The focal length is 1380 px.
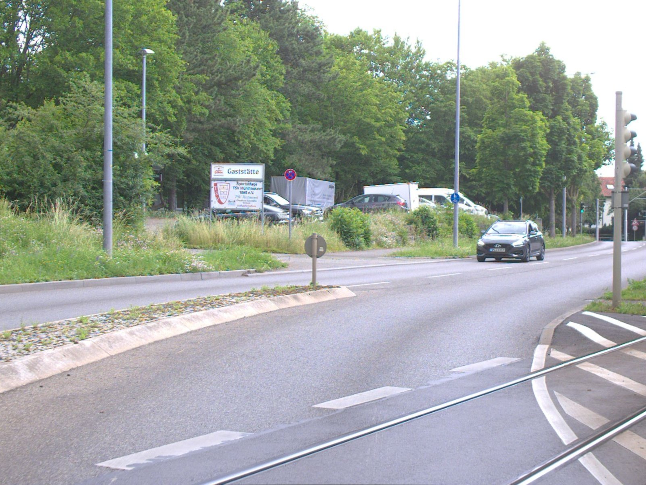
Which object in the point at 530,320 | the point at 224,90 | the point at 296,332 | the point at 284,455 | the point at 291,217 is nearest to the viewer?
the point at 284,455

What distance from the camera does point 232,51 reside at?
74439 mm

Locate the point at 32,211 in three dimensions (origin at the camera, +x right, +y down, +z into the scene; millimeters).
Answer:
(-8138, -847, 38765)

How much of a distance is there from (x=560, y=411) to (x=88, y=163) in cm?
2893

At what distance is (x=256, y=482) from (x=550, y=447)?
7.83 feet

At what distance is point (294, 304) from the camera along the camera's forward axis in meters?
21.1

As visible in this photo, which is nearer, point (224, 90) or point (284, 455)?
point (284, 455)

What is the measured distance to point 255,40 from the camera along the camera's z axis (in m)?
76.5

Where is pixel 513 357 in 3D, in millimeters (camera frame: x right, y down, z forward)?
(2116, 1267, 15359)

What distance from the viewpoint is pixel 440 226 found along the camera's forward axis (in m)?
65.6

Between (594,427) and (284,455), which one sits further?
(594,427)

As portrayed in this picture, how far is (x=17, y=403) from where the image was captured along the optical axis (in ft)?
34.2

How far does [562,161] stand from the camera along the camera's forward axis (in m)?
75.3

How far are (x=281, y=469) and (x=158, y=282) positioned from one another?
1940cm

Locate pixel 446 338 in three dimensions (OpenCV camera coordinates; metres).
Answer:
(1.57, 1.20, 17.57)

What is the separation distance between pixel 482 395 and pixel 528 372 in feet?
6.59

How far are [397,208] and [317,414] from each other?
58935mm

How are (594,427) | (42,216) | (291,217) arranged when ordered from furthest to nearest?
(291,217)
(42,216)
(594,427)

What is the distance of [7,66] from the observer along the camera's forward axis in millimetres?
60576

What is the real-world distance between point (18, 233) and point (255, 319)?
15.6 meters

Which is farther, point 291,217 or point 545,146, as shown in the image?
point 545,146

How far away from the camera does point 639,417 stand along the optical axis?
1090cm

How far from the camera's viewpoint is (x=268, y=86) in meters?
78.1
